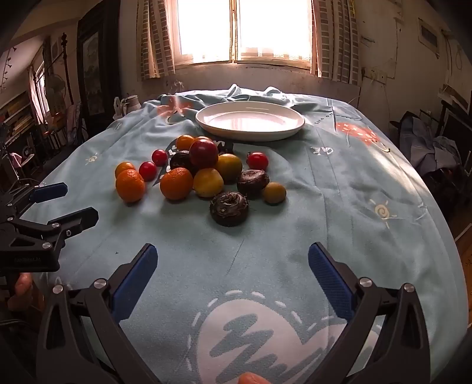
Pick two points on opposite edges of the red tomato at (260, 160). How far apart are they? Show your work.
Physical size ≈ 3.3 cm
Endpoints: (246, 159), (268, 161)
Apparent size = √((268 - 246)² + (161 - 159)²) = 22 px
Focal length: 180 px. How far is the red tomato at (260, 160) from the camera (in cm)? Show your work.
Depth = focal length × physical size / apparent size = 180 × 3.3 / 22 = 27.0 cm
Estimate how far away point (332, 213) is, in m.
0.179
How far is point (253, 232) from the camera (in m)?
0.185
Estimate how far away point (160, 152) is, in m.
0.292
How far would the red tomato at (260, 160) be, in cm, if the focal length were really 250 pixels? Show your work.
Depth = focal length × physical size / apparent size = 250 × 3.3 / 22 = 37.5 cm
